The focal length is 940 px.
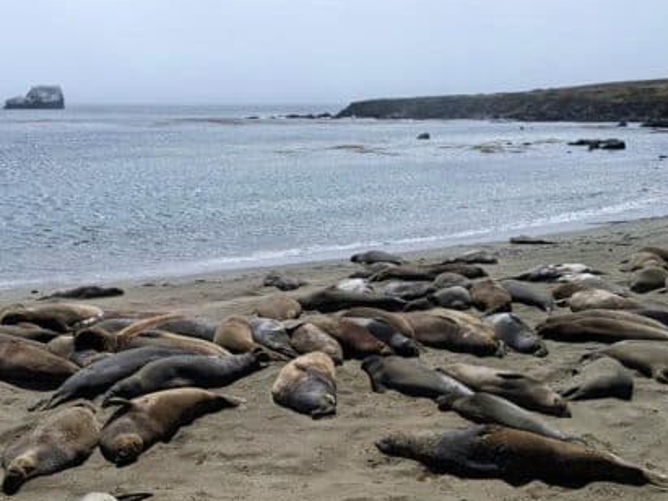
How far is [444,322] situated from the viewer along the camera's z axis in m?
10.7

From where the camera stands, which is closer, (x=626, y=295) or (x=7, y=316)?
(x=7, y=316)

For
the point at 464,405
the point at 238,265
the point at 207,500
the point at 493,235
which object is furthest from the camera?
the point at 493,235

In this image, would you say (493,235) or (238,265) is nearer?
(238,265)

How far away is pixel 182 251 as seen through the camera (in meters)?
20.7

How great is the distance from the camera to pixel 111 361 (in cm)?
881

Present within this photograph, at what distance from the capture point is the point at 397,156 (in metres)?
51.2

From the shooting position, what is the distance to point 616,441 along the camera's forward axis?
7.67 meters

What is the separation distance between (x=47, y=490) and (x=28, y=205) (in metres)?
22.4

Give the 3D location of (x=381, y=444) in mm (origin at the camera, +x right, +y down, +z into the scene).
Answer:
(364, 1518, 7333)

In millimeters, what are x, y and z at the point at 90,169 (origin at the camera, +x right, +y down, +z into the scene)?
(-11106, -3658, 42086)

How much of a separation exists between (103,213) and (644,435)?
68.0ft

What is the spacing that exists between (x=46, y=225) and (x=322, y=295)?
1321 cm

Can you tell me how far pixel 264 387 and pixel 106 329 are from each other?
2565mm

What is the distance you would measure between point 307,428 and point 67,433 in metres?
1.98

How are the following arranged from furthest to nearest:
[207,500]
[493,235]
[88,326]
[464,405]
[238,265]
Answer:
[493,235] → [238,265] → [88,326] → [464,405] → [207,500]

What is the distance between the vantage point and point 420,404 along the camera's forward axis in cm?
845

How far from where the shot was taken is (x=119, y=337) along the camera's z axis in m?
10.0

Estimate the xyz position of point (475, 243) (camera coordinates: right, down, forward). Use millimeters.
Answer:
(3319, -170, 22264)

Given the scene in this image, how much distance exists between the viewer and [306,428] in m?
7.88

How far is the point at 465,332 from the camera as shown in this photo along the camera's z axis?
10.5 m

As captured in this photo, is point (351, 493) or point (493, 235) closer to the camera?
point (351, 493)

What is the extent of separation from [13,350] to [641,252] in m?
11.7
